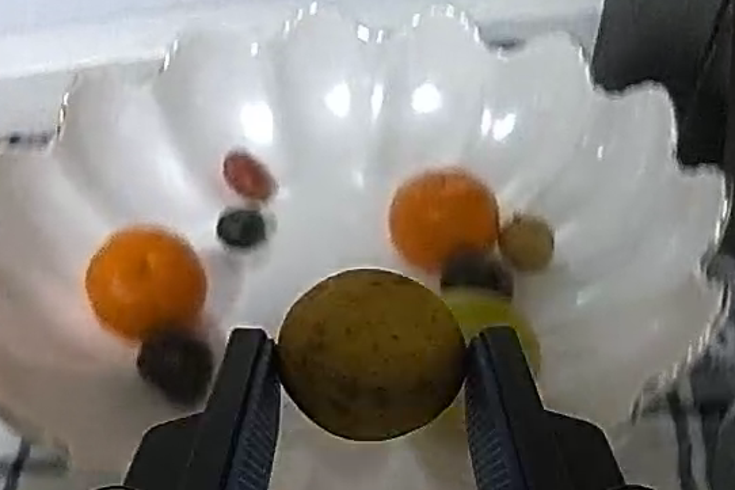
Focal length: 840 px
Question: Moving the white scalloped bowl @ (341, 106) so it sits at the speckled yellow-brown fruit @ (370, 345): farther from the camera, or closer to the camera?
Answer: closer

Question: Would the gripper, opening to 5 centimeters, be too small for the speckled yellow-brown fruit @ (370, 345)? Write 1 for yes and 0 for no.
Answer: 0

Question: For reaching the white scalloped bowl @ (341, 106), does the speckled yellow-brown fruit @ (370, 345) go up or down in the picture?
Answer: up

